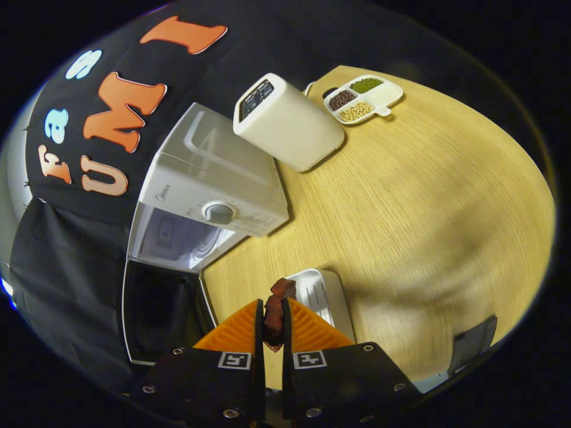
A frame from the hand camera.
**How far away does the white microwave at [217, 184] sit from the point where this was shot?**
23.8 cm

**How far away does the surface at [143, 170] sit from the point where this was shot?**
67.2 cm

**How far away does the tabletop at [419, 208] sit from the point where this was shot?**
19.7 cm

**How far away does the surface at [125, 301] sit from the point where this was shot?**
27.7 cm

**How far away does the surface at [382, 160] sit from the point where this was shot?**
25.0 cm

